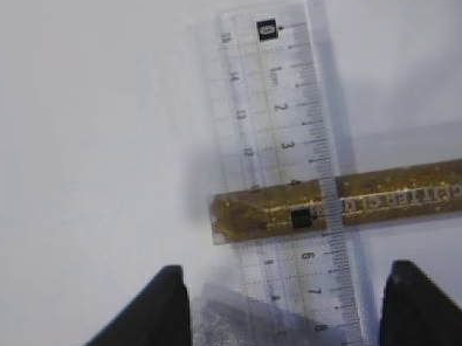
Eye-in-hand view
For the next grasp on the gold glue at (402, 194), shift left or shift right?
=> The gold glue at (402, 194)? right.
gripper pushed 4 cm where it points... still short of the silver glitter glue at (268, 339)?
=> No
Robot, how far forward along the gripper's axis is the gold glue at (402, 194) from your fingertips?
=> Approximately 1.3 in.
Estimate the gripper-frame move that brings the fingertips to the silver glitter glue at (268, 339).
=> Move 0.1 in left, 1.5 in down and 1.0 in forward.
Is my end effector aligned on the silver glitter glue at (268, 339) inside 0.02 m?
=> No
